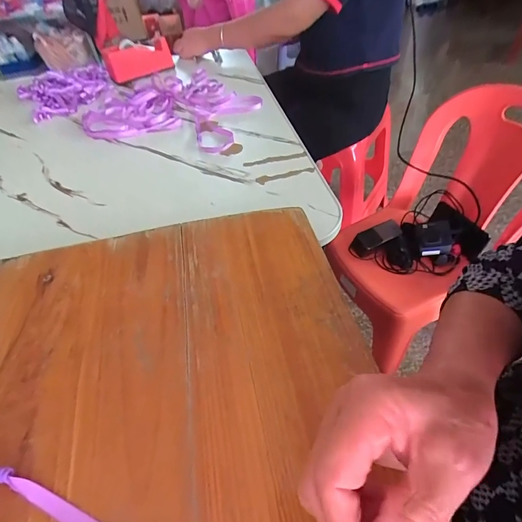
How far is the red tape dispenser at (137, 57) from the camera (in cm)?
81.9
